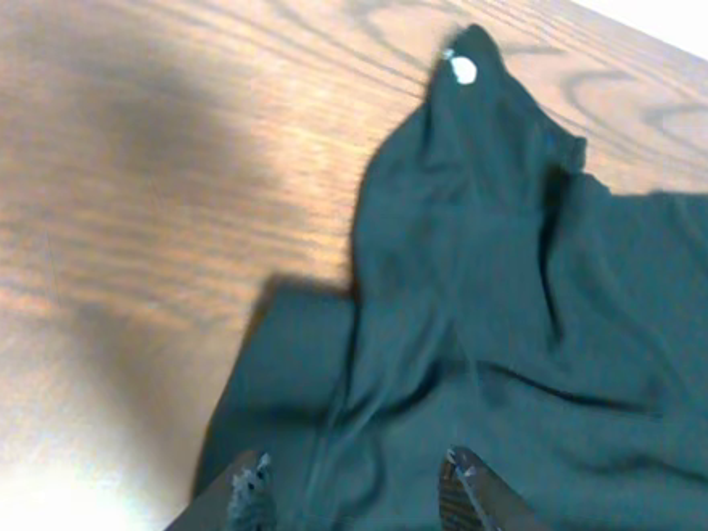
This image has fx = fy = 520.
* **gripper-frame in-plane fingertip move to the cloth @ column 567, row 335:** right: 16.2 centimeters; down: 13.7 centimeters
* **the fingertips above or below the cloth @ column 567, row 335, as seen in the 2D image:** below
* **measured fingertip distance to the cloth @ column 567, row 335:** 34.9 centimeters
